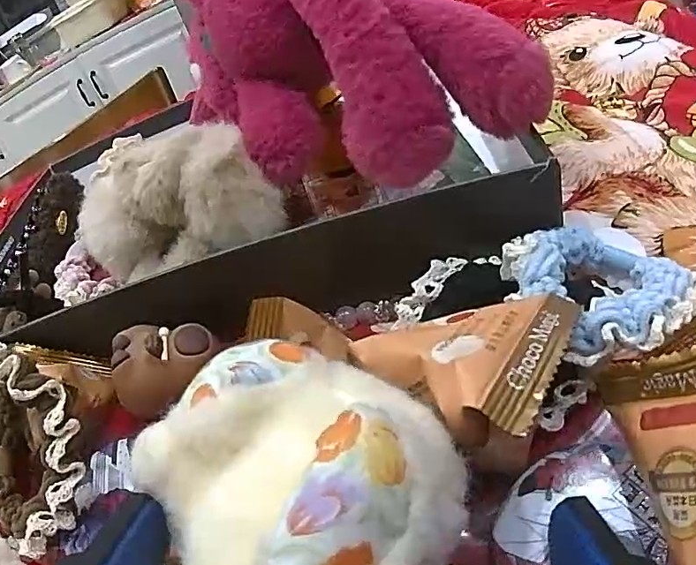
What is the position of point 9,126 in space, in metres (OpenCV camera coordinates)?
(-1.193, -0.589, 1.609)

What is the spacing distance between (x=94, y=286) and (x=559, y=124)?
9.53 inches

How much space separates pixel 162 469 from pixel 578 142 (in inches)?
8.67

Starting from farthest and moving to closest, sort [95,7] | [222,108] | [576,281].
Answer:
[95,7] > [222,108] > [576,281]

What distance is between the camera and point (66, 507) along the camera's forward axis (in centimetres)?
15.0

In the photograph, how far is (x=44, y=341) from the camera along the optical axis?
20.3 centimetres

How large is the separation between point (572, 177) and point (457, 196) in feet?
0.25

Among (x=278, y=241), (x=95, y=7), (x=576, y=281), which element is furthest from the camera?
(x=95, y=7)

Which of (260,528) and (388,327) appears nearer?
(260,528)

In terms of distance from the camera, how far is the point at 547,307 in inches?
5.12

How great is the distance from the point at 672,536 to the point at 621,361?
0.04 metres

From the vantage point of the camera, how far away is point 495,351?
10.9 centimetres

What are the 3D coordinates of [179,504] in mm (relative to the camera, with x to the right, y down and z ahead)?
(-34, 44, 99)

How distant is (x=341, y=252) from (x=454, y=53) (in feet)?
0.27

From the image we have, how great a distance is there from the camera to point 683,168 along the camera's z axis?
0.20 m

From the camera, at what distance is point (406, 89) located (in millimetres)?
182

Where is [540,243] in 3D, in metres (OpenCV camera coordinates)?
(0.057, -0.013, 0.154)

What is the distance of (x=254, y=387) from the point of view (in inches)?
4.09

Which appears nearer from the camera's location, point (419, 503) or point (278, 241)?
point (419, 503)

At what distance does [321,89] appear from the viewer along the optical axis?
0.785 feet

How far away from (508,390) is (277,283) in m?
0.11

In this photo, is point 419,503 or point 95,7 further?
point 95,7

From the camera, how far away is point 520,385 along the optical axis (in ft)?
0.34
